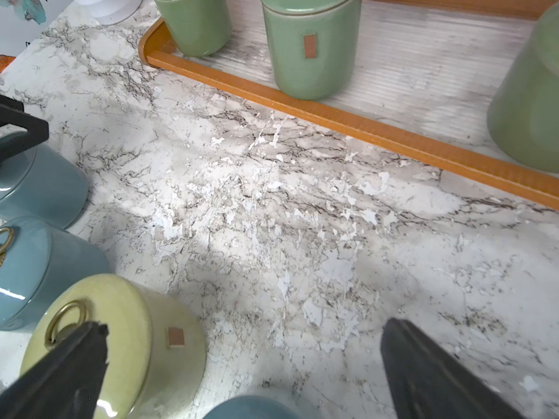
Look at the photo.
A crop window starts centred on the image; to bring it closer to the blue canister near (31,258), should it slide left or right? Left.
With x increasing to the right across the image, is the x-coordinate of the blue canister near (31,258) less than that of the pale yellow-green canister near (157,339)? Yes.
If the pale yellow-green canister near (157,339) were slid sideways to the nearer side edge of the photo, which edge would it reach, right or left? Left.
